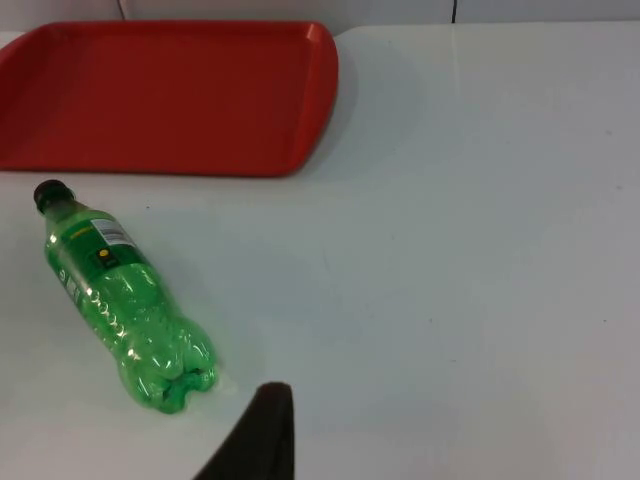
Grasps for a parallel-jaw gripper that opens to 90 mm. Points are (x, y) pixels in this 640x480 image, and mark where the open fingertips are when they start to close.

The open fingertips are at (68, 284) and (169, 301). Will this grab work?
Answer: No

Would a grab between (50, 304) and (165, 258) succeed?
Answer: Yes

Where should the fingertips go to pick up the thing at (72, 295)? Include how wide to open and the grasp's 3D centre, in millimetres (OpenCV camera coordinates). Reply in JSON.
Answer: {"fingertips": [[56, 304], [154, 251]], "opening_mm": 81, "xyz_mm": [-162, 15, 469]}

